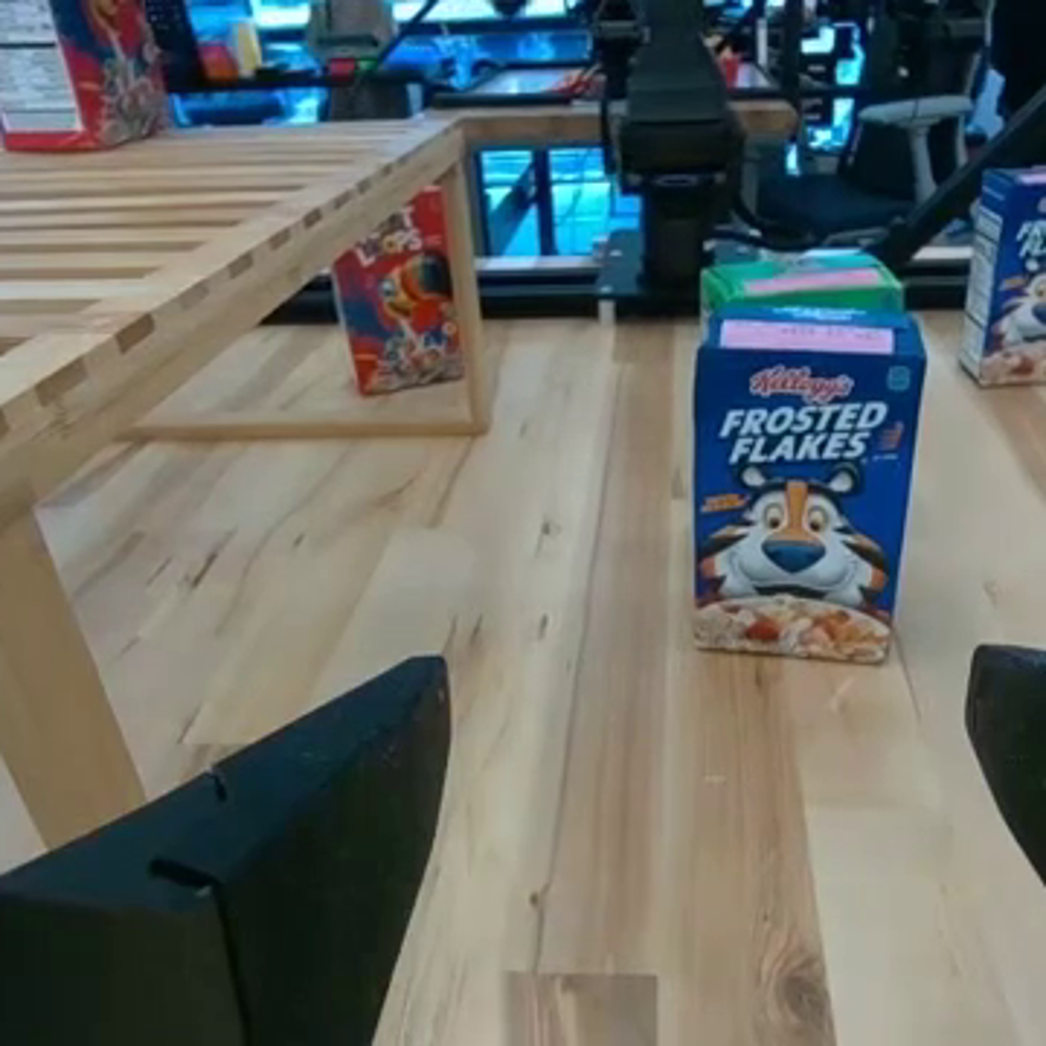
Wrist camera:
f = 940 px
Estimate how far from the lens the red cereal box located at (393, 289) is. Answer in millimetres. A rough figure will do. 599 mm.
Estimate how far from the lens the blue cereal box located at (806, 373) is. Answer in millimetres. A rough figure will do. 314 mm.
Estimate how far from the lens the green box located at (838, 280) is. Answer in millimetres. A rough figure will do. 364 mm.
From this photo, how wide is the blue cereal box located at (806, 373), in millimetres? A rough figure will do. 74 mm.
Check the length of the blue cereal box located at (806, 373). Answer in millimetres. A rough figure will do. 131 mm.
